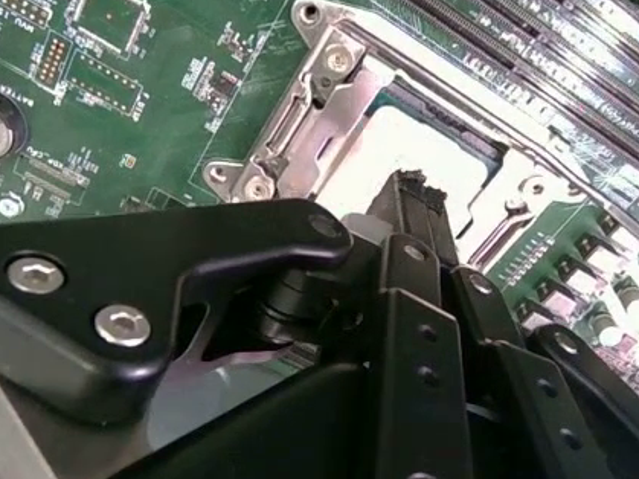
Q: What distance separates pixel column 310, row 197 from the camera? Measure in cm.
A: 18 centimetres
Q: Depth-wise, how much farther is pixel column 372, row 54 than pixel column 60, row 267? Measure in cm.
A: 8 centimetres
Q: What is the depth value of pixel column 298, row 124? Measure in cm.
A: 17 centimetres
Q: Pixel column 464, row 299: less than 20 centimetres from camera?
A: yes
